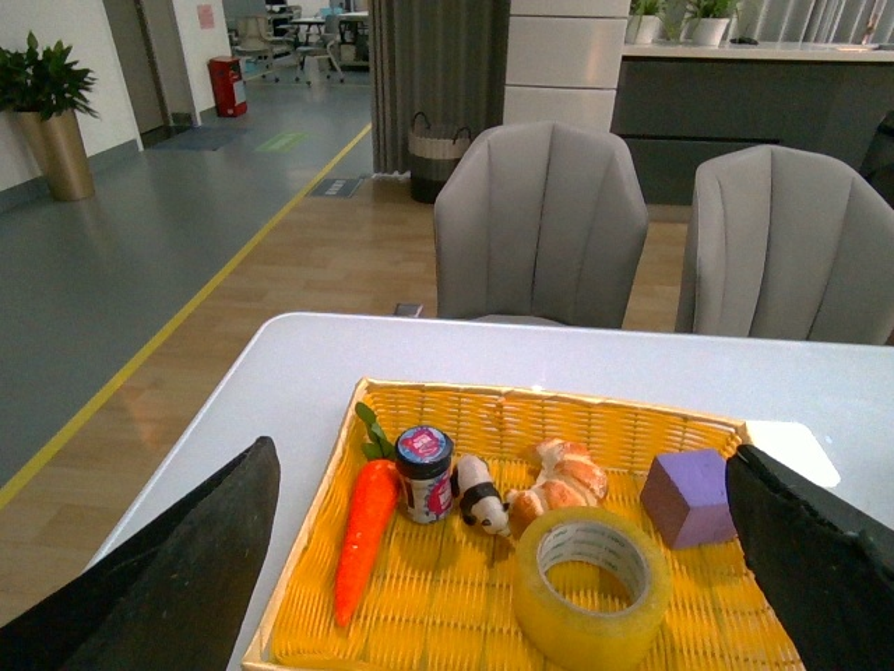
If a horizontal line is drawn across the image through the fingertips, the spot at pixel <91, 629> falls below it.
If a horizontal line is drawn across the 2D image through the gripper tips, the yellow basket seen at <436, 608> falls below it.
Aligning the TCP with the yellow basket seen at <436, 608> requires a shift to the left.
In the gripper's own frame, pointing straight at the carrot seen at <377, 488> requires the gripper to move down.
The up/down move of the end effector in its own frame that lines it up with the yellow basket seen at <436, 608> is 33 centimetres down.
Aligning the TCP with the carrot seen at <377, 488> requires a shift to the left.
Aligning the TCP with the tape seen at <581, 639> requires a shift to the right.
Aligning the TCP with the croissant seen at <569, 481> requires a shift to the right.
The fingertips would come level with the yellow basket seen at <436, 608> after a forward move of 19 centimetres.
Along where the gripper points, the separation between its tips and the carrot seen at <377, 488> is 28 centimetres.
